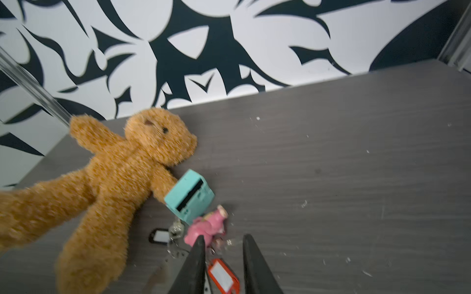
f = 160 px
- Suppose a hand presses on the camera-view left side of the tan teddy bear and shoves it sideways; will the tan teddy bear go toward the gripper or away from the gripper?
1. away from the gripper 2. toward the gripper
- 2. toward the gripper
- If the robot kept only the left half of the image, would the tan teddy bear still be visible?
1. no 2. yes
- 2. yes
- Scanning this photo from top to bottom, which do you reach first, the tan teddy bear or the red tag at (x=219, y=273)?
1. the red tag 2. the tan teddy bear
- 2. the tan teddy bear
